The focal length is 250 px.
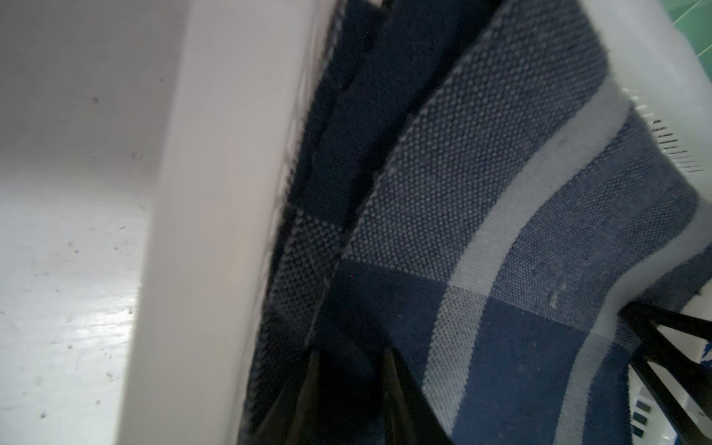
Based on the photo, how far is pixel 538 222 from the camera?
0.107m

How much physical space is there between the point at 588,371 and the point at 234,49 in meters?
0.281

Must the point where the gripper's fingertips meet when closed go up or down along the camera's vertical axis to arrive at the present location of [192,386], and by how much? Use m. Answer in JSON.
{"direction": "down", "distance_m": 0.038}

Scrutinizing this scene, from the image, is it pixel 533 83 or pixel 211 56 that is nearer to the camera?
pixel 533 83

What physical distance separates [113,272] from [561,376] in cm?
25.4

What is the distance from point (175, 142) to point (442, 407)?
170 millimetres

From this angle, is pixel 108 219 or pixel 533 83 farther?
pixel 108 219

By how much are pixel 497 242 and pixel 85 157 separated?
181mm

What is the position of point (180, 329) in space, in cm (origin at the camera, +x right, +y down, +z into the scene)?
(-9.2, 5.6, 13.3)

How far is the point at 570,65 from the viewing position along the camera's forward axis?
0.226ft

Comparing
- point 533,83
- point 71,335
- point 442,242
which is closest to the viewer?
point 533,83

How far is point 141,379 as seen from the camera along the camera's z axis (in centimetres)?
12.9

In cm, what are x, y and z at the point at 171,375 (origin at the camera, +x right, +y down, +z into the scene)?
(-9.8, 8.0, 13.5)

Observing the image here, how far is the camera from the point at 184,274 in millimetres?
131

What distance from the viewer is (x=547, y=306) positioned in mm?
131

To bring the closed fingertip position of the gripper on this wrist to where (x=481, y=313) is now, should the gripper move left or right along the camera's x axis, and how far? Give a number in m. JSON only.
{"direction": "right", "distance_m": 0.059}

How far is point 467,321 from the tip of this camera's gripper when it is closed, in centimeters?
5.4

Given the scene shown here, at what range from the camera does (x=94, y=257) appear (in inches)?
4.51

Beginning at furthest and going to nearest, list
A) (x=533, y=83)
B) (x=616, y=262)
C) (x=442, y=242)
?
1. (x=616, y=262)
2. (x=442, y=242)
3. (x=533, y=83)

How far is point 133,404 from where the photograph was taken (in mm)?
130

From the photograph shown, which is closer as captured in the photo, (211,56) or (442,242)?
(442,242)

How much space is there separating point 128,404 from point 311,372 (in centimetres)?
12.1

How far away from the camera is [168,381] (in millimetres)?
135

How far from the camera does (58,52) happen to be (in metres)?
0.101

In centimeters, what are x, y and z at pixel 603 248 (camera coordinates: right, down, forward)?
(13.3, 1.5, 13.1)

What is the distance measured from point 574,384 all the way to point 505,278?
0.379ft

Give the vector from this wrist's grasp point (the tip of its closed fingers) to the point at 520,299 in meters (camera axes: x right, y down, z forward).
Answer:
(0.081, -0.013, 0.026)
